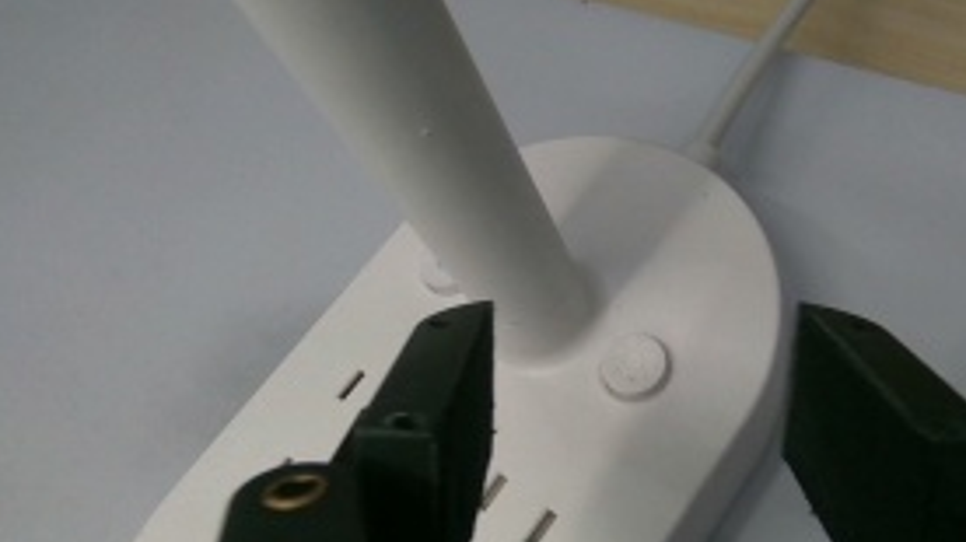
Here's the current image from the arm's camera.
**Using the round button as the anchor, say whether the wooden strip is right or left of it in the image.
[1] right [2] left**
[1] right

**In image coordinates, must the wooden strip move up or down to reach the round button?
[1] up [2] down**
[2] down

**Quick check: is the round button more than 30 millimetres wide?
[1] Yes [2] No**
[2] No

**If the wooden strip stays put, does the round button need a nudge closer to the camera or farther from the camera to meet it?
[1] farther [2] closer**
[1] farther

